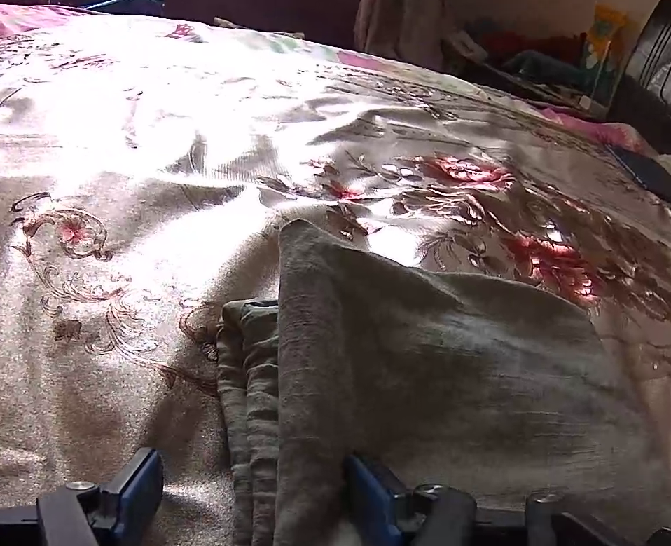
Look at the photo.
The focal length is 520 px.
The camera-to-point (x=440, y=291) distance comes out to 9 in.
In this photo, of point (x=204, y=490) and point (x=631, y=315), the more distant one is point (x=631, y=315).
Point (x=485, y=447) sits 7 in from the camera.
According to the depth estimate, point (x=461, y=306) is 9 in from the camera.
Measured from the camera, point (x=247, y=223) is 11 in away.
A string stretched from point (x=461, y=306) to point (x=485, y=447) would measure 3 in.
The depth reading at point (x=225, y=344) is 8 in.
